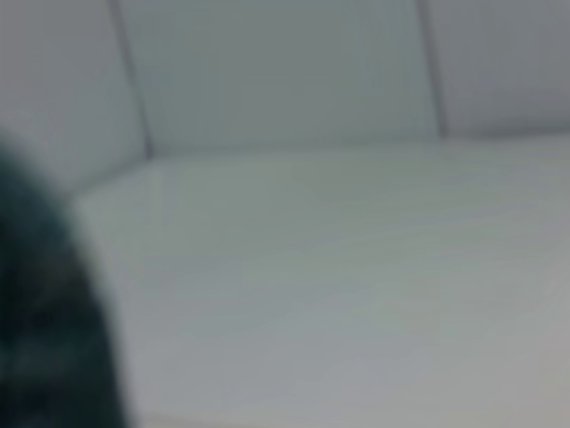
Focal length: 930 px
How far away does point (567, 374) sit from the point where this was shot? Somewhere near 0.460 m.
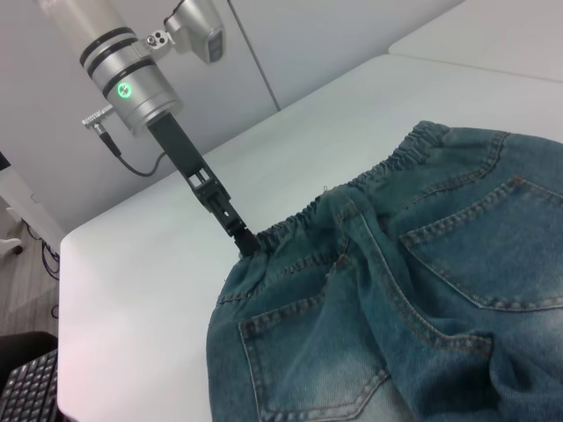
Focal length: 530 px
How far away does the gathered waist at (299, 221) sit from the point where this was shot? Somewhere near 0.521 m.
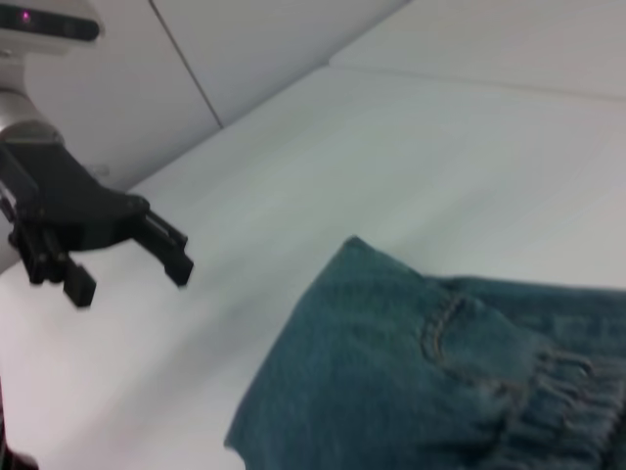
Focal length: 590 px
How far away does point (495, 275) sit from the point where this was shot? Somewhere near 0.412 m.
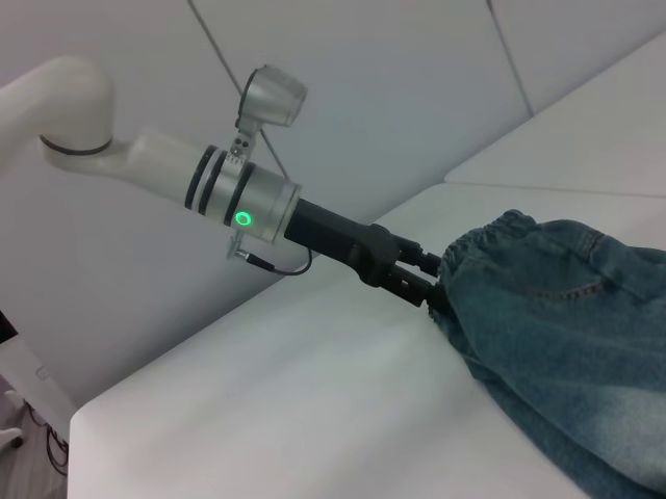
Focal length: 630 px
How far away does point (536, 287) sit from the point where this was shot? Somewhere near 0.512 m.
